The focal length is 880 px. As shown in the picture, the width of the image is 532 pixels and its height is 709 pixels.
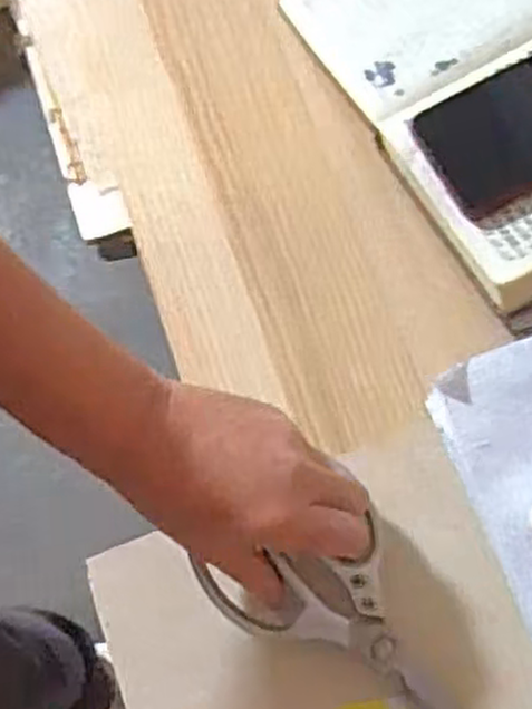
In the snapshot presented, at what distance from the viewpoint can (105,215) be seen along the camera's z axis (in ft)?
3.025

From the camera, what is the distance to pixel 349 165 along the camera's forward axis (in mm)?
567

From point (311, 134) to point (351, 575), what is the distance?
286 millimetres

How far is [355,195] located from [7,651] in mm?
504

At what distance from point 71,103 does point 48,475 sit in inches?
21.00

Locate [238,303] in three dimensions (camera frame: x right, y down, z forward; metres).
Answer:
(-0.017, -0.034, 0.603)

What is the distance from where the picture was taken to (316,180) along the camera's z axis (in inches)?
22.70

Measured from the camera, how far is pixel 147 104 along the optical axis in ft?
2.044

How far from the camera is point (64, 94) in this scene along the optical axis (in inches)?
38.37

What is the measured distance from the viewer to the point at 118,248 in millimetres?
945

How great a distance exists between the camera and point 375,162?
0.560 metres

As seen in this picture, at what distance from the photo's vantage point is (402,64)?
57.0 cm

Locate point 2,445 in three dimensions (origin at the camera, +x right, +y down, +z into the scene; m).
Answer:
(-0.359, 0.127, 1.269)

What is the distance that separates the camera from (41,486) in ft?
4.134

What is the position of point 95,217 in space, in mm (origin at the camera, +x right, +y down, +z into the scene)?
(-169, -137, 926)

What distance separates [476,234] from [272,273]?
0.144 m
